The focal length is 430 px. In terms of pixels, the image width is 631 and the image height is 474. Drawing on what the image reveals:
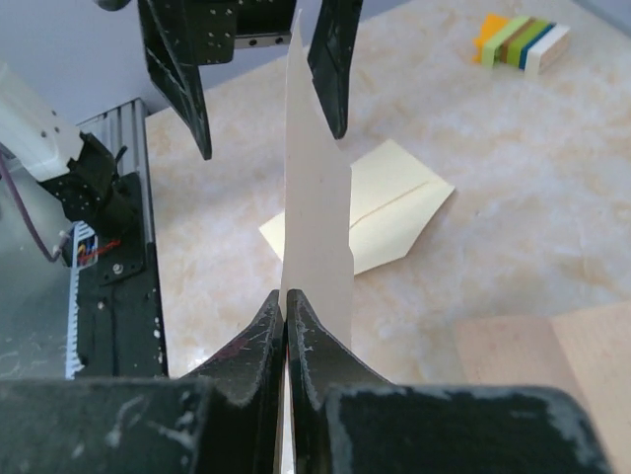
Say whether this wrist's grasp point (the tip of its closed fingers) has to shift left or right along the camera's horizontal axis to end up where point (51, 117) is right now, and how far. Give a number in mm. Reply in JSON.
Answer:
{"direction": "left", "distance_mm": 293}

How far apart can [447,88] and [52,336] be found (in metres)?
0.639

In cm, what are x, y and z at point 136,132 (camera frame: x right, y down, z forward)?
(-32.1, -18.6, 75.1)

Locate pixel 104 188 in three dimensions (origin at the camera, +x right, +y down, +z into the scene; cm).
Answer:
(-27.2, -6.3, 53.6)

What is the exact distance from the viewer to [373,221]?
0.524 m

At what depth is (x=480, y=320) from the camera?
0.418 m

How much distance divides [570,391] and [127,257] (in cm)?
53.6

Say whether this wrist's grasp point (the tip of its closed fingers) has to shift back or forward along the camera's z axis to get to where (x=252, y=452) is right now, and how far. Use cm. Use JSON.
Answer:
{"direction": "back", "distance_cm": 9.6}

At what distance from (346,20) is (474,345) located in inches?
11.84

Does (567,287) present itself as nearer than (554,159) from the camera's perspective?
Yes

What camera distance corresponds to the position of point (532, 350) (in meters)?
0.384

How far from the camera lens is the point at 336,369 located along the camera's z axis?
0.266 feet

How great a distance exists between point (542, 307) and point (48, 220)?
0.708 meters

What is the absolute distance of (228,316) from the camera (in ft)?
1.650

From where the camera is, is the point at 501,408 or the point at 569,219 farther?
the point at 569,219

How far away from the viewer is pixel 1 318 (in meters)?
0.582

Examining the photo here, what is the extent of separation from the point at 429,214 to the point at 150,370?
0.374 metres

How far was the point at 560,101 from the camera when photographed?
55.6 cm

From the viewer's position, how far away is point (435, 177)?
1.761ft

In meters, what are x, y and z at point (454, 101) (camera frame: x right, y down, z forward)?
(0.193, -0.189, 0.602)

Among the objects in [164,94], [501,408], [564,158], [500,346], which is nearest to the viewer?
[501,408]

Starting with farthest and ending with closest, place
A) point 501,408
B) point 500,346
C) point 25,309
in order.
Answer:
point 25,309, point 500,346, point 501,408

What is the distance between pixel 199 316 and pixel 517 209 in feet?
1.280

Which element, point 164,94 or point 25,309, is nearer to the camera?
point 164,94

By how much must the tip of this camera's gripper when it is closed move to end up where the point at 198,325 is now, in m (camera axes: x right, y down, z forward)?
(-0.131, 0.084, 0.358)

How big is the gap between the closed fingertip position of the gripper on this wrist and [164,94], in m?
0.191

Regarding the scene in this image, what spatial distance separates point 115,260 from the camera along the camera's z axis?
58.5 centimetres
